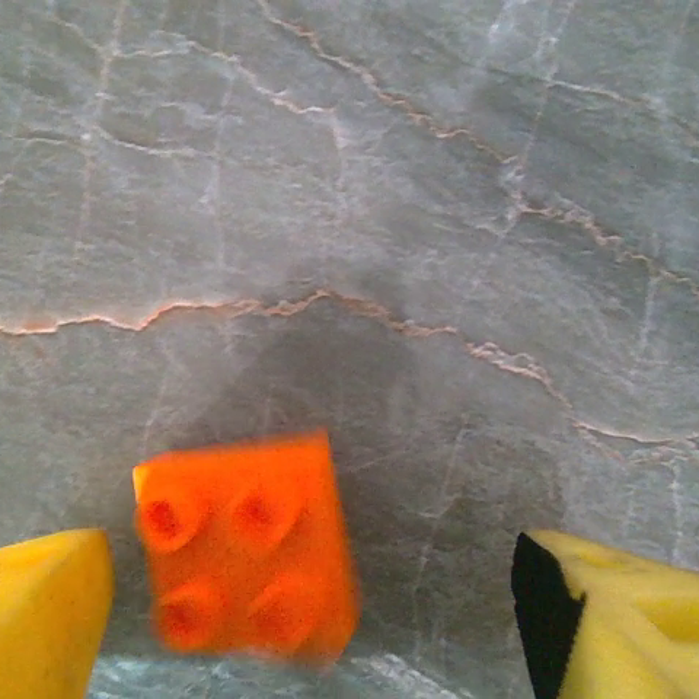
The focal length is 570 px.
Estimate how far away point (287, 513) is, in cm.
8.6
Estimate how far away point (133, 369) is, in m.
0.102
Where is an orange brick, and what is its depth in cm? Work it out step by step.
Location: (241, 530)
Opposite edges: (231, 445), (259, 653)
Apparent size = √((259 − 231)² + (653 − 445)²) = 210 px
Real size ≈ 3.2 cm
Depth = focal length × real size / apparent size = 570 × 3.2 / 210 = 8.7 cm
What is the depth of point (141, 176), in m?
0.101
